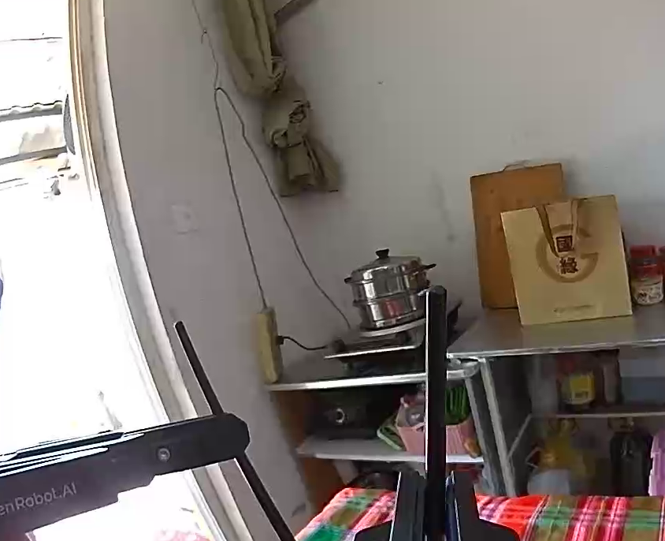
Of point x=603, y=65 and point x=381, y=113, the one with the larger depth is point x=381, y=113.
The depth of point x=103, y=13 is 1.3 meters.
The depth of point x=290, y=265 is 1.7 meters.
Relative to the camera, point x=503, y=166 sits at a depth of 1.5 meters.
The camera is separated from point x=411, y=153 by 1.6 meters.
The z-distance from the camera to point x=187, y=170 is 1.5 meters.
The distance separating point x=603, y=65 and point x=503, y=166 is roughly 0.5 meters.
